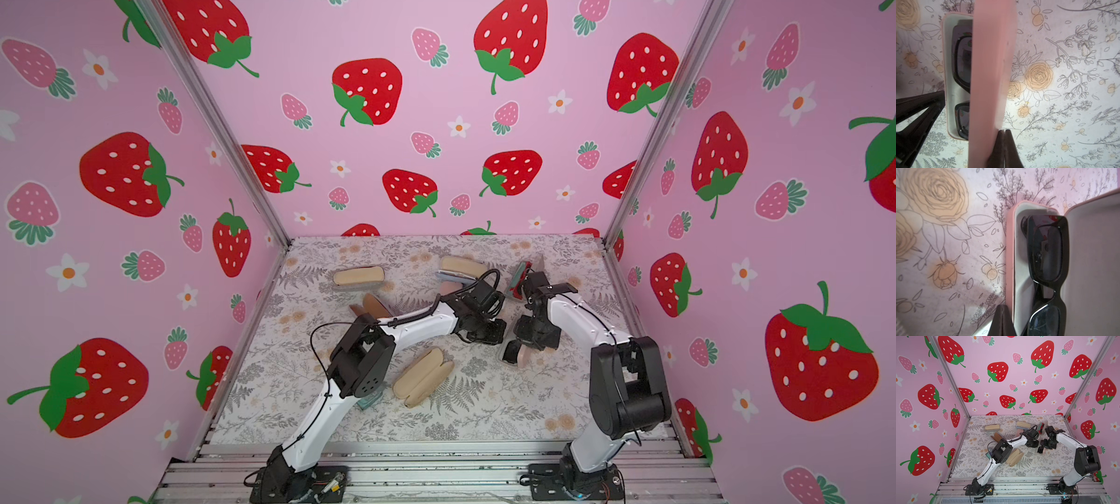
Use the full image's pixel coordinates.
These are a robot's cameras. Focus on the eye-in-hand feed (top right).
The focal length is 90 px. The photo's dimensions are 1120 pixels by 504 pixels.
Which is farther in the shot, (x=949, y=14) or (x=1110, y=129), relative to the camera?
(x=1110, y=129)

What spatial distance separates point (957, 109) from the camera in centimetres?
13.3

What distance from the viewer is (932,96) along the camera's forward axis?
126 millimetres

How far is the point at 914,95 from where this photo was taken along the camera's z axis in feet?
0.46

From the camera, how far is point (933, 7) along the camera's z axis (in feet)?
0.36

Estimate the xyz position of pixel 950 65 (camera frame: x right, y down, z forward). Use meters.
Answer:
(-0.074, -0.022, 0.118)

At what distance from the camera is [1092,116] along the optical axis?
18.1 cm

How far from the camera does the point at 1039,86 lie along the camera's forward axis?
0.499ft

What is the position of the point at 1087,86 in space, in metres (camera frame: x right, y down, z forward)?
(0.129, 0.004, 0.160)

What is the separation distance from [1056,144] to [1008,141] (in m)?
0.17

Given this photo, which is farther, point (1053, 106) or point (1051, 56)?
point (1053, 106)

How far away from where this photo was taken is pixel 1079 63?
0.482 ft

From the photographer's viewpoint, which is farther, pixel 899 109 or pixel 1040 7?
pixel 1040 7

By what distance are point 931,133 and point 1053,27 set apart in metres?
0.25

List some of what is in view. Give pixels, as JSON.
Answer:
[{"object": "lid", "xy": [991, 69]}]

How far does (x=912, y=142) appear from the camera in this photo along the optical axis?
106mm

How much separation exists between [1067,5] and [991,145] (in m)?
0.17

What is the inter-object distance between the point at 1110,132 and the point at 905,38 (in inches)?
14.78
